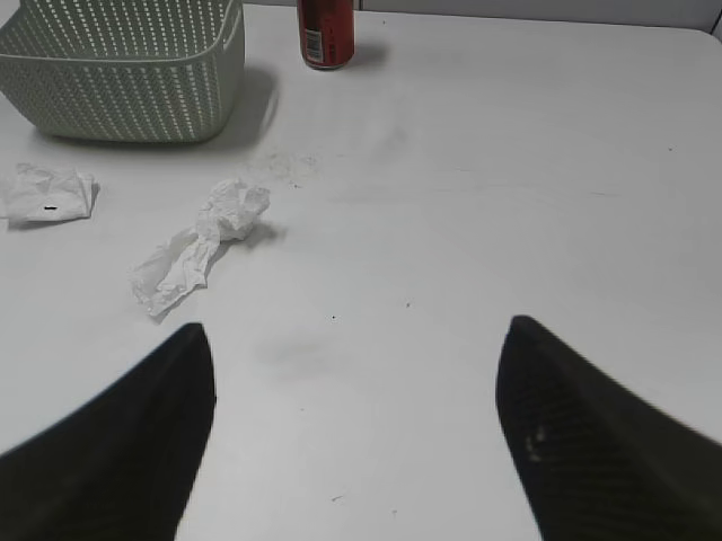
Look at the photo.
pixel (x=203, y=79) distance from the wad located at (x=46, y=194):
0.155m
pixel (x=577, y=185) distance from pixel (x=155, y=511):
0.437m
pixel (x=248, y=302) distance from pixel (x=195, y=352):
0.282m
pixel (x=186, y=424) distance from pixel (x=379, y=52):
0.555m
measured depth of pixel (x=203, y=79):
0.428m
camera-to-wad located at (x=46, y=194) distance:
0.440m
nearer item, pixel (x=155, y=511) vs pixel (x=248, y=302):
pixel (x=155, y=511)
which nearer pixel (x=195, y=352) or pixel (x=577, y=185):
pixel (x=195, y=352)
